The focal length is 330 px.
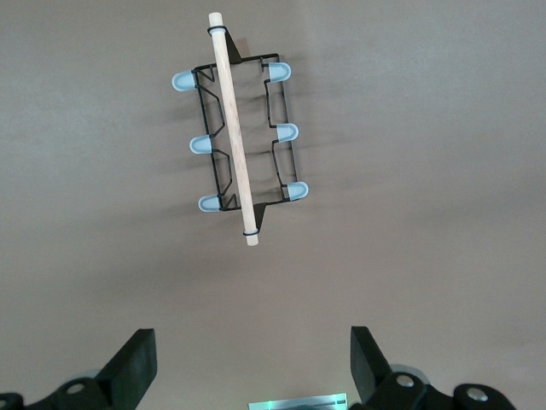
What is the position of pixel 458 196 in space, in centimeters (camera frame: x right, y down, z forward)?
(30.4, -2.0, 54.6)

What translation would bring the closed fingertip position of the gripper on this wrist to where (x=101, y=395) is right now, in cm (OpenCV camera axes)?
(-4.3, -0.5, -6.4)

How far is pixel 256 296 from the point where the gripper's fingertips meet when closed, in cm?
44.0

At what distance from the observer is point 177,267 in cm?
58.2

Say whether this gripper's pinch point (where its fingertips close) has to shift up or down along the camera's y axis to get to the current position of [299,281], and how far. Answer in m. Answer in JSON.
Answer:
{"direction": "down", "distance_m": 0.066}

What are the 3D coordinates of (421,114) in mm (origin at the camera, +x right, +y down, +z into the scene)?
(228, -147, 516)

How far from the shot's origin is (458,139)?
0.52m

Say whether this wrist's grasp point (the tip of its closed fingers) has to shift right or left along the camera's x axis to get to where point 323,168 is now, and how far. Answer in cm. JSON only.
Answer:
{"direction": "right", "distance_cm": 8.8}

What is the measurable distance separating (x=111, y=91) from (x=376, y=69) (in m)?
0.41

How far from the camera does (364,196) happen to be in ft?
1.80

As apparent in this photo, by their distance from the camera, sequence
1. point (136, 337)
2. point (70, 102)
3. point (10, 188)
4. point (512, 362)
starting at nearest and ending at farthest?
point (136, 337) < point (70, 102) < point (10, 188) < point (512, 362)

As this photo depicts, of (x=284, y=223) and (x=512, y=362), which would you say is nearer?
(x=284, y=223)

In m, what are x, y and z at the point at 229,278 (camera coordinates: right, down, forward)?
(-0.082, 0.122, 0.585)

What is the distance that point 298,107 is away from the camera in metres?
0.52

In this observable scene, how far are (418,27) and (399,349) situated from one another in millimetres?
548

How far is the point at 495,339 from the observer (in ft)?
1.99

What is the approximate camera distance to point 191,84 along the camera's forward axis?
1.209ft

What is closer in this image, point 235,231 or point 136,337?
point 136,337

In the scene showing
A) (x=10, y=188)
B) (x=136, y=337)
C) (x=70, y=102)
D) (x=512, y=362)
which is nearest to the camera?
(x=136, y=337)

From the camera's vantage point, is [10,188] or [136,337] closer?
[136,337]

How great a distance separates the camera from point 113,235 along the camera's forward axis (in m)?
0.57

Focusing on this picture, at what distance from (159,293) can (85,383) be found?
51.9 cm

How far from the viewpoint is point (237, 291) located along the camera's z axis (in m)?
0.59

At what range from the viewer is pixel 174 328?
611 millimetres

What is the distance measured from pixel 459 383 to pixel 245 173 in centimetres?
60.1

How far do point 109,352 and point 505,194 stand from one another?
2.502ft

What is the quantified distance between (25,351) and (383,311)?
26.73 inches
